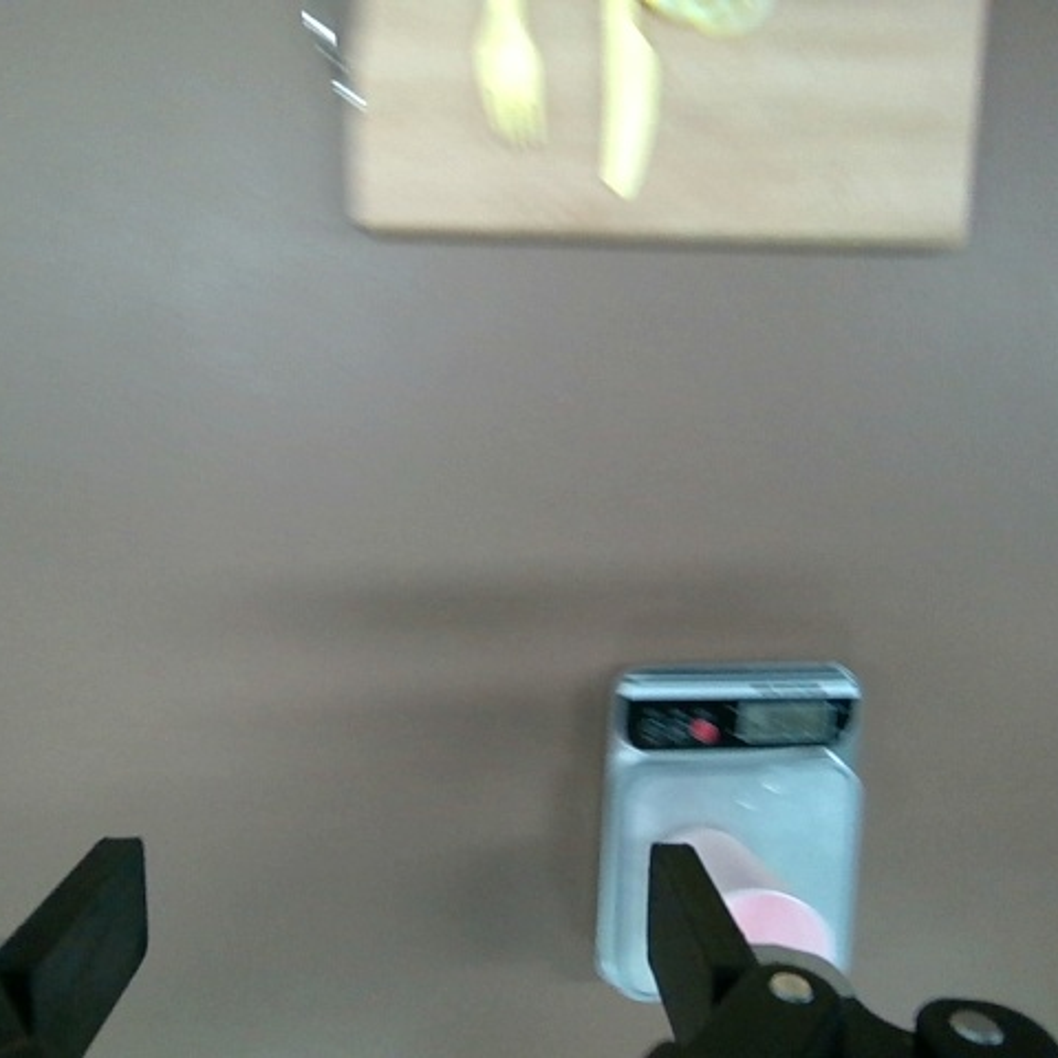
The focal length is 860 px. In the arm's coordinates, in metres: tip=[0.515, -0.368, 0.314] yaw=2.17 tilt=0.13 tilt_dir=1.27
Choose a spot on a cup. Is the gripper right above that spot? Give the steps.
Cup: at (779, 915)
Where the gripper would land: (387, 541)
Gap right in the picture ≈ 0.189 m
Gap up in the picture ≈ -0.180 m
Picture right, in the arm's axes = (cos(yaw), sin(yaw)) = (cos(2.17), sin(2.17)) = (-0.564, 0.826)
Picture up, in the arm's axes = (-sin(yaw), cos(yaw)) = (-0.826, -0.564)
Move = gap right × picture right + gap up × picture up = 0.189 × (-0.564, 0.826) + (-0.180) × (-0.826, -0.564) = (0.042, 0.258) m
New position = tip + move = (0.515, -0.368) + (0.042, 0.258) = (0.557, -0.110) m
Distance to move = √(0.042² + 0.258²) = 0.261 m
Lined up (within 0.02 m)? 0.261 ≥ 0.02, so no
